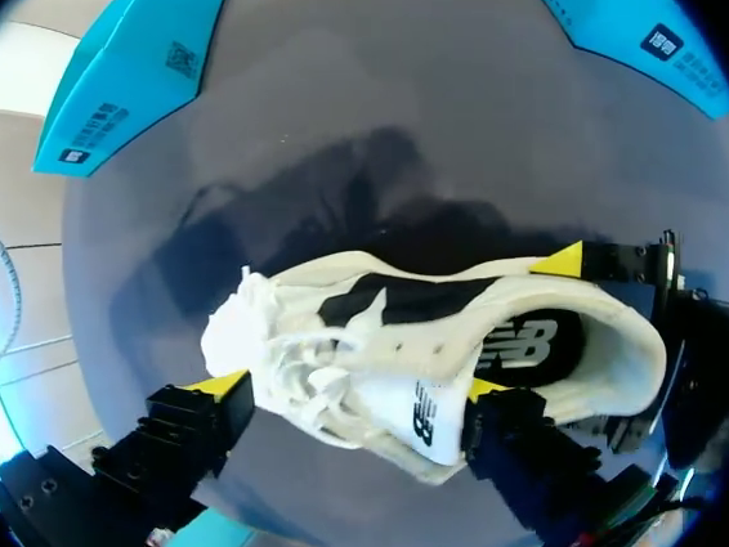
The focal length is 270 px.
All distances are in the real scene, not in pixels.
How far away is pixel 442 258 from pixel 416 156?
0.075 meters

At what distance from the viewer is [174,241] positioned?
0.779 feet

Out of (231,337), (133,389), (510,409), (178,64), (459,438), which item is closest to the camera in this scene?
(510,409)

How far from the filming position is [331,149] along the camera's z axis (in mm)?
194

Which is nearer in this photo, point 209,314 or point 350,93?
point 350,93

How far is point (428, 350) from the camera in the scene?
0.318ft

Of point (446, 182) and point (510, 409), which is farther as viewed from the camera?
point (446, 182)

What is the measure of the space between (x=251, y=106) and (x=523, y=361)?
0.984ft

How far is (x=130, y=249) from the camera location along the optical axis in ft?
0.853

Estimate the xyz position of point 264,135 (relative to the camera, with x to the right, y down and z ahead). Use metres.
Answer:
(-0.086, -0.121, 0.205)

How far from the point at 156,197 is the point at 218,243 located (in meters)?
0.124

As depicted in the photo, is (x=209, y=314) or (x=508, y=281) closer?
(x=508, y=281)

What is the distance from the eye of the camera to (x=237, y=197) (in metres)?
0.215

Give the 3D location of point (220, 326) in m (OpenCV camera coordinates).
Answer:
(-0.096, 0.036, 0.162)

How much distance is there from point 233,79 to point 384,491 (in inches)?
18.02

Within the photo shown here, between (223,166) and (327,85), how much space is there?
12.1cm

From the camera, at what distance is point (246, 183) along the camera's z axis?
21.2 centimetres

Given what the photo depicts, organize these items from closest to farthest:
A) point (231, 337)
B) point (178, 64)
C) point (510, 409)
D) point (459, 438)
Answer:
point (510, 409), point (459, 438), point (231, 337), point (178, 64)

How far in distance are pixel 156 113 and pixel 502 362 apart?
1.395ft

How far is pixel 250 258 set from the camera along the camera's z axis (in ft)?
0.715

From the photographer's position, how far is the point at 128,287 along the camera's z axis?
268mm

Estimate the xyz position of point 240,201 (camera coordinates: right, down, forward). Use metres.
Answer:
(-0.108, -0.063, 0.215)

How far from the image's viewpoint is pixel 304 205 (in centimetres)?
20.3
